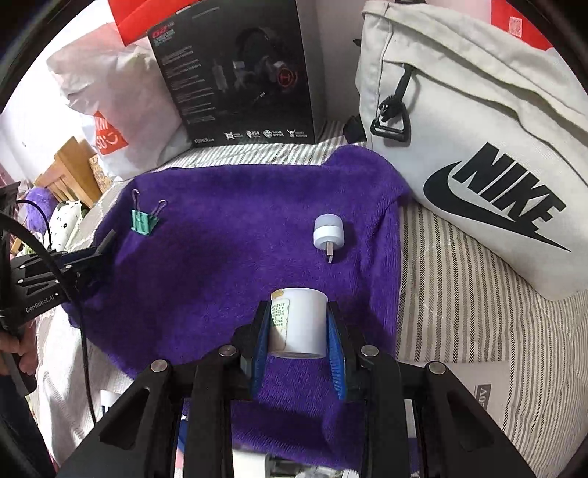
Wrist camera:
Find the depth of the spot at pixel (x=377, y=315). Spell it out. five inches
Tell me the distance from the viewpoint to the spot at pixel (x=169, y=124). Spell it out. eleven inches
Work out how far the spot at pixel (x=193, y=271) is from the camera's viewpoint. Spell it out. seven inches
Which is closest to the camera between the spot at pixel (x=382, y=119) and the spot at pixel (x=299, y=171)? the spot at pixel (x=382, y=119)
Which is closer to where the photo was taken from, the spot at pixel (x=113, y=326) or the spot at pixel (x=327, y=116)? the spot at pixel (x=113, y=326)
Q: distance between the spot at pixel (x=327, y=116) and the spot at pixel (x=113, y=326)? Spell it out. sixteen inches
